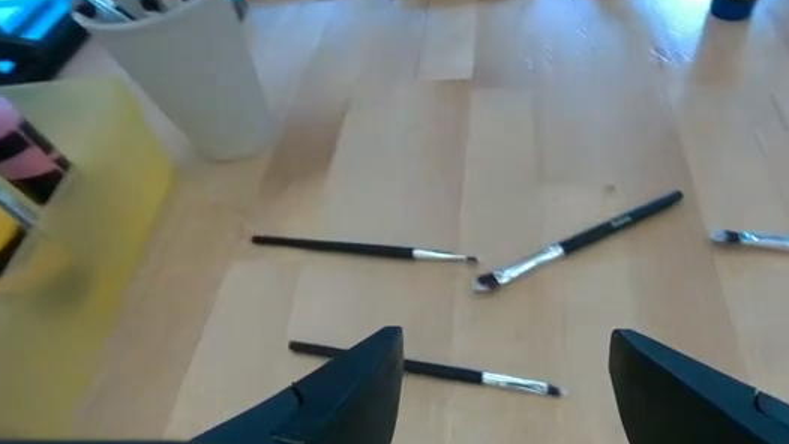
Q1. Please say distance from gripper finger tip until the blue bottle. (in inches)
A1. 16.0 inches, roughly.

